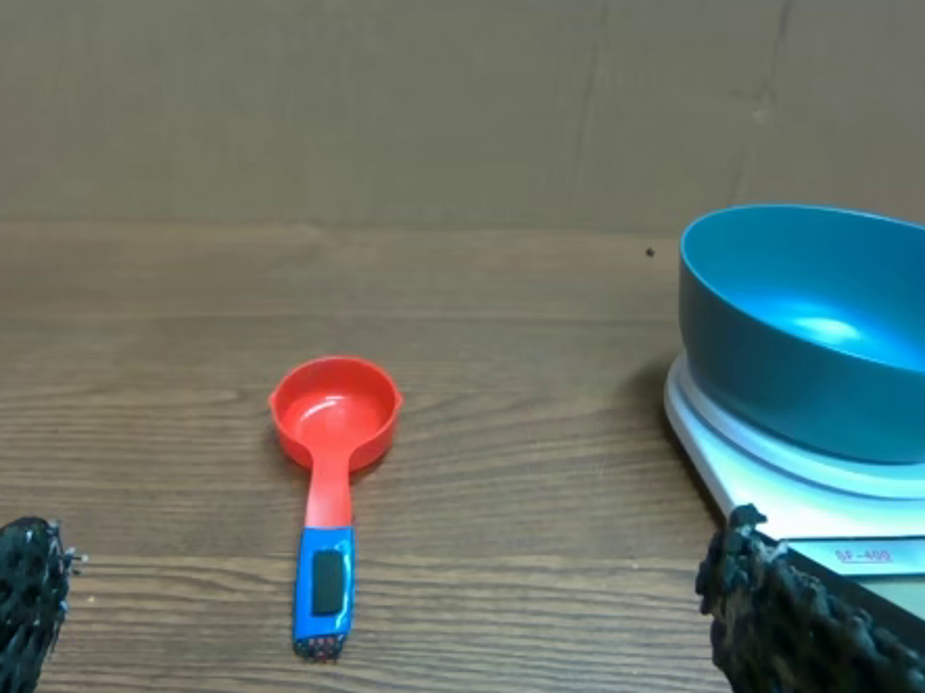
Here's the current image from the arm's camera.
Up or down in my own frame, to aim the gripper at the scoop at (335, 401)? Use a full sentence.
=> In the tool frame, pointing straight at the scoop at (335, 401) requires the gripper to move down.
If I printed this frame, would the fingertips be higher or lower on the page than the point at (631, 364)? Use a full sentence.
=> The fingertips are lower in the frame.
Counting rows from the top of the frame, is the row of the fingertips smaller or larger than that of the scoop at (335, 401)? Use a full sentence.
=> The row number is larger for the fingertips.
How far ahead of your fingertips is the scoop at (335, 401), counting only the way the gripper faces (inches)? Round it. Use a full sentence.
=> Along the gripper's pointing direction, the scoop at (335, 401) lies ahead of the fingertips by 9 inches.
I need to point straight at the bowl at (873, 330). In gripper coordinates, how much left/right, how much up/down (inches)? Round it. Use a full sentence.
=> The alignment correction needed for the bowl at (873, 330) in the tool frame is 11 inches to the right and 4 inches down.
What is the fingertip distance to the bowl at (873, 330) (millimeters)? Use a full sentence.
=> The distance from the fingertips to the bowl at (873, 330) is 389 millimeters.
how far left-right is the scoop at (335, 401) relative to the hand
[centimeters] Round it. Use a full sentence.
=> Laterally, the scoop at (335, 401) lies away from the gripper tips by 3 centimeters to the left.
